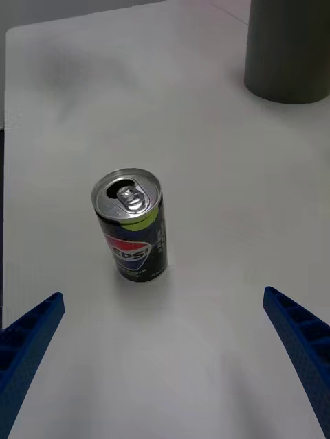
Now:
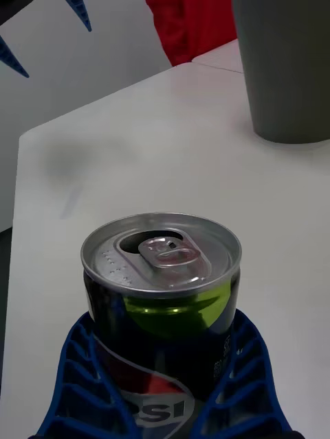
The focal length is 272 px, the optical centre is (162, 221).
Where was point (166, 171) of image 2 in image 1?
[159, 100]
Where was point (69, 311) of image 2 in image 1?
[62, 196]
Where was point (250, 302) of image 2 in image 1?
[211, 210]
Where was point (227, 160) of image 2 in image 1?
[215, 103]
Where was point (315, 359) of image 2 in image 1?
[248, 249]
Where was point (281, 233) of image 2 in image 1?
[245, 168]
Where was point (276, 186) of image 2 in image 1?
[250, 132]
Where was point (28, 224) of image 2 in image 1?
[21, 121]
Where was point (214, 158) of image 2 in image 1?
[204, 98]
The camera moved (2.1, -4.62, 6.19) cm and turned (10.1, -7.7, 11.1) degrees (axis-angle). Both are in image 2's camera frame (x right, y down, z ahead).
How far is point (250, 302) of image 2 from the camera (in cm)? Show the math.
In image 1: (211, 210)
Lens distortion: small
With the camera's turn undone = (211, 210) rotated by (-10.1, 7.7, -11.1) degrees = (252, 245)
Disparity in y = 245 - 302 = -57 px
Pixels from centre = 245 - 221 = 24 px
Depth = (focal length * move down - pixels from centre * move ahead) / disparity = (272 * (-4.62) - 24 * 6.19) / (-57) = (-1256.64 - 148.56) / (-57) = -1405.2 / (-57) = 24.7 cm
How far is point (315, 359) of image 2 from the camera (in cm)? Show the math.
In image 1: (248, 249)
Lens distortion: too large to triangulate
Depth ~ 19.5 cm
